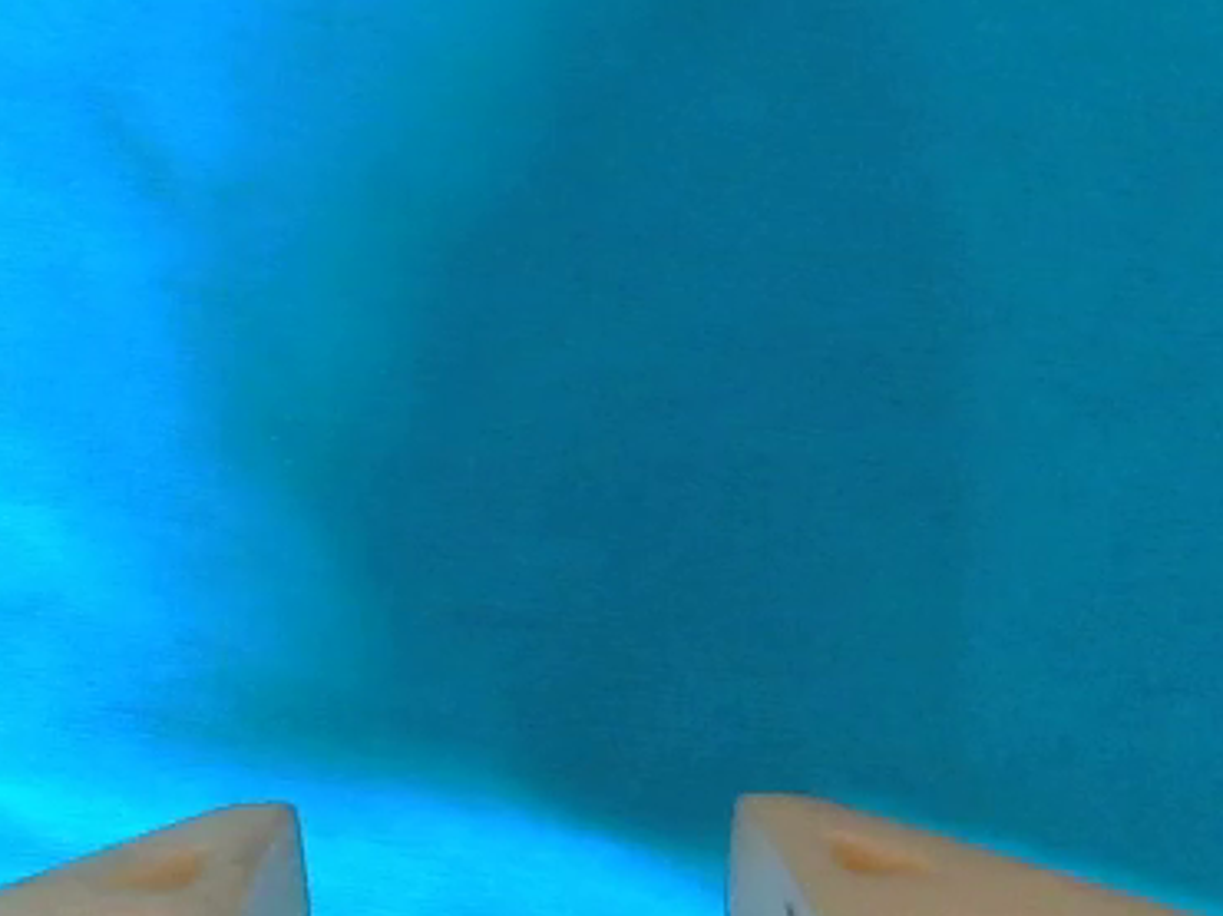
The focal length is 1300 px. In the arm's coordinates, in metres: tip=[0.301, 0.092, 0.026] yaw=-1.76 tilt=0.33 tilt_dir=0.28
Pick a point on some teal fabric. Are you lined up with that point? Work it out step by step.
Teal fabric: at (497, 219)
Where the gripper would land: (542, 771)
Gap right in the image ≈ -0.003 m
Gap up in the image ≈ 0.045 m
Image right, in the arm's axes = (cos(yaw), sin(yaw)) = (cos(-1.76), sin(-1.76)) = (-0.188, -0.982)
Image up, in the arm's axes = (-sin(yaw), cos(yaw)) = (0.982, -0.188)
Move = gap right × image right + gap up × image up = -0.003 × (-0.188, -0.982) + 0.045 × (0.982, -0.188) = (0.045, -0.006) m
New position = tip + move = (0.301, 0.092) + (0.045, -0.006) = (0.346, 0.086) m
Length of the move = √(0.045² + (-0.006)²) = 0.045 m
Lined up (within 0.02 m)? 0.045 ≥ 0.02, so no
